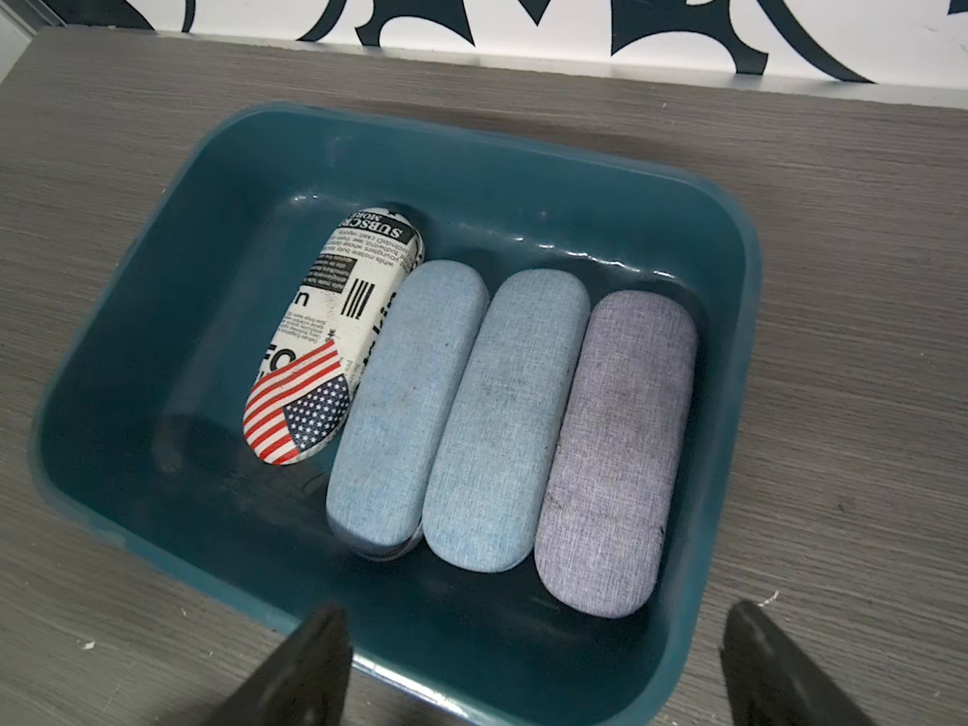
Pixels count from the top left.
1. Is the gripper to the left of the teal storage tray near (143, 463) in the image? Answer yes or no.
No.
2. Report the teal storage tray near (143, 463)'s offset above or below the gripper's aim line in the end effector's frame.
Down: 10.5 cm.
